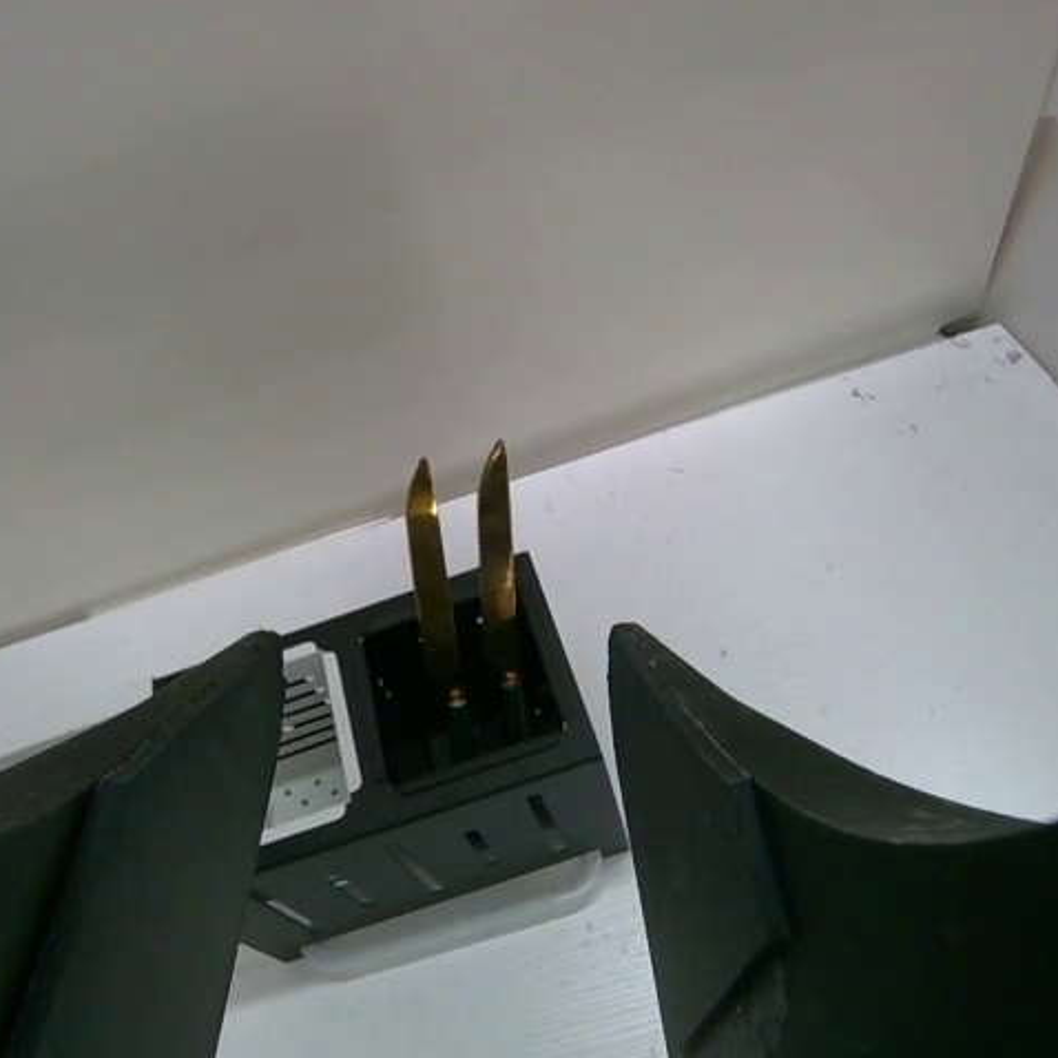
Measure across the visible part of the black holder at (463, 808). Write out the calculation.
Real span ~ 14.5 cm
Edges: (346, 616), (440, 902)
Span in the image = sqrt((440 - 346)**2 + (902 - 616)**2) = 301 px
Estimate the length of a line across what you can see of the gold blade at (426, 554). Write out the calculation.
Real span ~ 10.1 cm
Edges: (415, 471), (445, 686)
Span in the image = sqrt((445 - 415)**2 + (686 - 471)**2) = 217 px
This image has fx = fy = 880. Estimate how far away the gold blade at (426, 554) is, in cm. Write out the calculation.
Distance from the camera = focal length * real span / span in the image = 880 * 10.1 / 217 = 41.0 cm
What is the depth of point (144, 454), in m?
0.521
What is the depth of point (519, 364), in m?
0.539
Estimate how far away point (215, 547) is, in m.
0.597
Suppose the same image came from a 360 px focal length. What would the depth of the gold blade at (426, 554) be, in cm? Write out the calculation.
Distance from the camera = focal length * real span / span in the image = 360 * 10.1 / 217 = 16.8 cm
